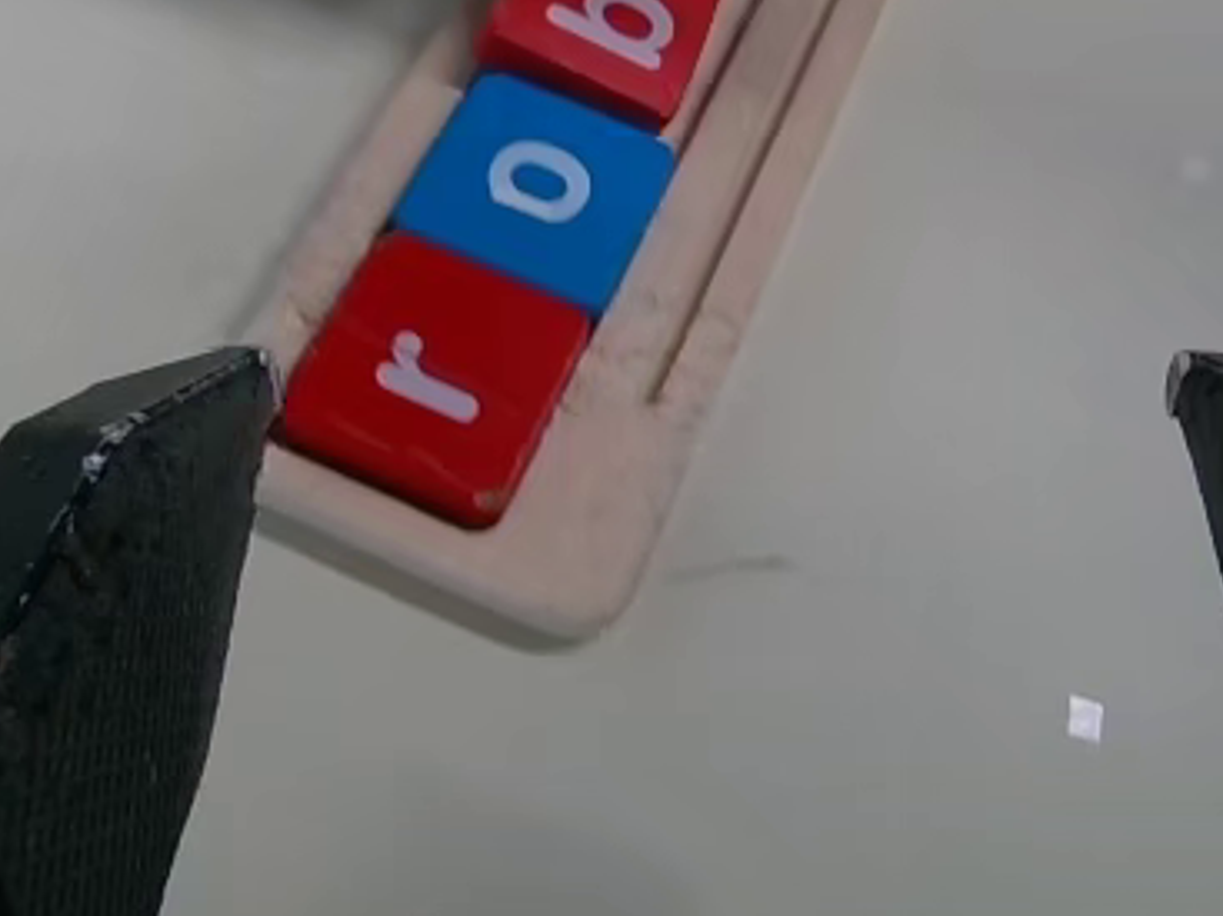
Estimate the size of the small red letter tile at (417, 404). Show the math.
True size ≈ 3.2 cm
Edge pixels: (381, 485), (481, 267)
Size in the image = √((481 - 381)² + (485 - 267)²) = 240 px
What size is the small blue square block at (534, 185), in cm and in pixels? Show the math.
True size ≈ 3.2 cm
Edge pixels: (436, 140), (642, 235)
Size in the image = √((642 - 436)² + (235 - 140)²) = 227 px
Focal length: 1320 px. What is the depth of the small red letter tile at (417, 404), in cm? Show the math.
Depth = focal length · true size / size in the image = 1320 · 3.2 / 240 = 17.6 cm
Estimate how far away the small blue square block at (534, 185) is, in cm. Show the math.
Depth = focal length · true size / size in the image = 1320 · 3.2 / 227 = 18.6 cm
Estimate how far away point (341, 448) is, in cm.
16.1
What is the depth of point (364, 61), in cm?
19.9
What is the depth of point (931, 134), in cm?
20.6
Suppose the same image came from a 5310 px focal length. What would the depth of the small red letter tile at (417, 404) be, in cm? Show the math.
Depth = focal length · true size / size in the image = 5310 · 3.2 / 240 = 70.8 cm
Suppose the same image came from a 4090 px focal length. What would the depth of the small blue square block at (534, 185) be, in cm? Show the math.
Depth = focal length · true size / size in the image = 4090 · 3.2 / 227 = 57.7 cm
